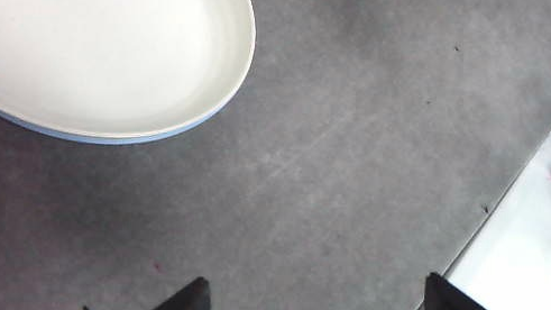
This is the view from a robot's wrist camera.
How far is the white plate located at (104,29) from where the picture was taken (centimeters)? 32.7 cm
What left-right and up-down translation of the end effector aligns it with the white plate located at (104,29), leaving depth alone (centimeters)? left by 13.8 cm, up by 3.9 cm
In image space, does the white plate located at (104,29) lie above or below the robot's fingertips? above
